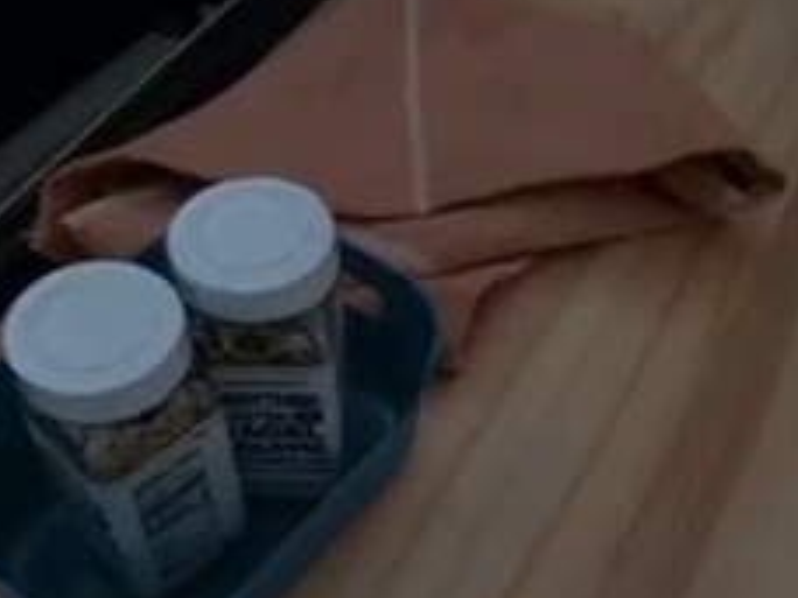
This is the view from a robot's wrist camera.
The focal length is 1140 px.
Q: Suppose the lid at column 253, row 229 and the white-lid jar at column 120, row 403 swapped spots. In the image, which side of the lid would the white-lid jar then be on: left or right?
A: right
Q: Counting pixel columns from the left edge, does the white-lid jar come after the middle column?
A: no
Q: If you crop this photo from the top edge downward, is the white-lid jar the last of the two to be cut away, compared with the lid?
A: yes
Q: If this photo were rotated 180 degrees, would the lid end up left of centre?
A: no
